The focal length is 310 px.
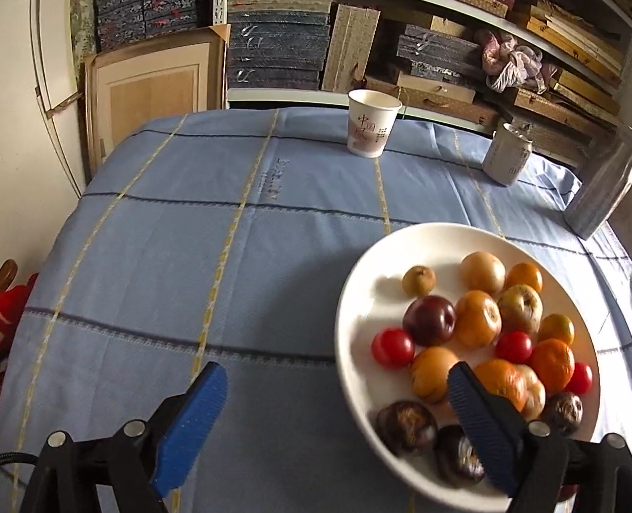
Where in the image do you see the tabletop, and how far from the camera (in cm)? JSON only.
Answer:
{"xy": [261, 265], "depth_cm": 27.0}

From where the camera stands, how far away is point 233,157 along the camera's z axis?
0.386m

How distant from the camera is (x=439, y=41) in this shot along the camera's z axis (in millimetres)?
923

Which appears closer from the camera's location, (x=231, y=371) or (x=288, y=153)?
(x=231, y=371)

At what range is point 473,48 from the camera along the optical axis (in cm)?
91.8

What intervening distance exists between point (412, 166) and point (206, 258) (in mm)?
306

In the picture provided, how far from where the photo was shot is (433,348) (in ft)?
0.612

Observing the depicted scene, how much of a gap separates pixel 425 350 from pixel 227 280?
0.555 feet

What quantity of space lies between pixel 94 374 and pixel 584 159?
6.315 ft

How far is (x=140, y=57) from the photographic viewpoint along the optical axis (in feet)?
2.826

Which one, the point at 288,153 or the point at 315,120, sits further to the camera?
the point at 315,120

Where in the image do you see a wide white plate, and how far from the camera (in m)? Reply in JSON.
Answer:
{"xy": [358, 305], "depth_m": 0.220}

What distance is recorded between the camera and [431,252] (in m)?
0.273

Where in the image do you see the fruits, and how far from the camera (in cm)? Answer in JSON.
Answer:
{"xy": [477, 311], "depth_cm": 20.2}

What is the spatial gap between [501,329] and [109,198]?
1.422ft

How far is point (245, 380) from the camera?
20.1 cm

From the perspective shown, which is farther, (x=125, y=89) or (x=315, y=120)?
(x=125, y=89)

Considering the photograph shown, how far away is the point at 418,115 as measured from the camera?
1.162 metres

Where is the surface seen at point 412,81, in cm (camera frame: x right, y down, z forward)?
(37.5, -72.3, 105.4)

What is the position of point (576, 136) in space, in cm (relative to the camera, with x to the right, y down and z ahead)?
(126.5, -64.6, 102.0)
